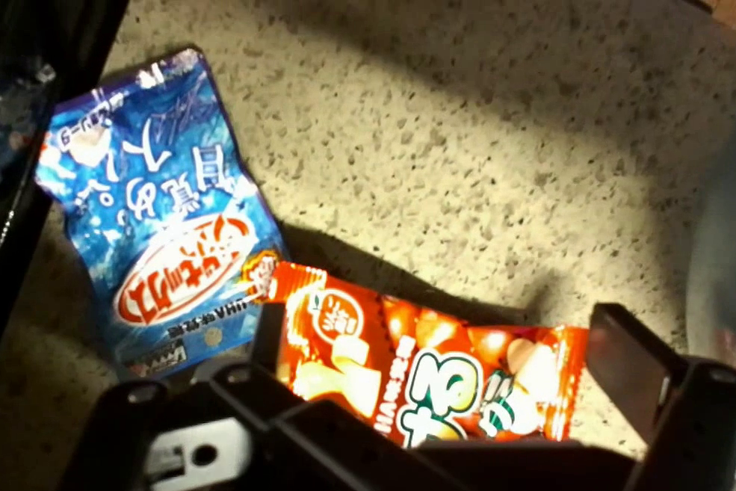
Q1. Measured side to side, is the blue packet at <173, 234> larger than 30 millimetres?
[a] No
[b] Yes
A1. b

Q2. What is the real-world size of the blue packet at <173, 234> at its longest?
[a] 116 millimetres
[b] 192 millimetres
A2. a

